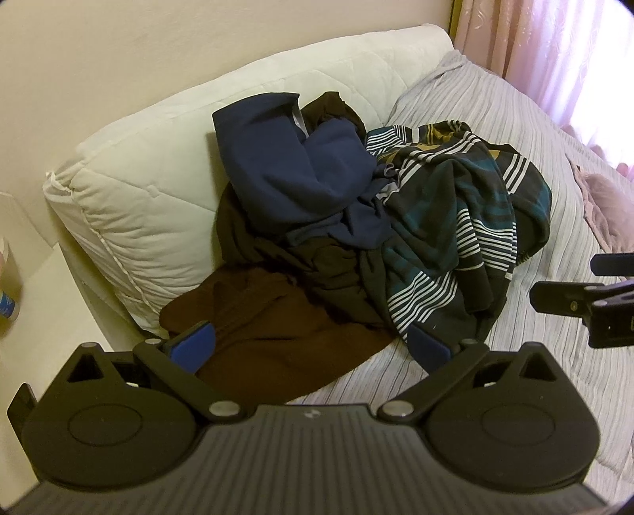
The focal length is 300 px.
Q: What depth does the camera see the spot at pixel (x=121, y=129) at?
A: 287 mm
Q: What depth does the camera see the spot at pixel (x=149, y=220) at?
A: 340 mm
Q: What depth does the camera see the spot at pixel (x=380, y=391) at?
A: 348 mm
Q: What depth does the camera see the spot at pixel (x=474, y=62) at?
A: 854 mm
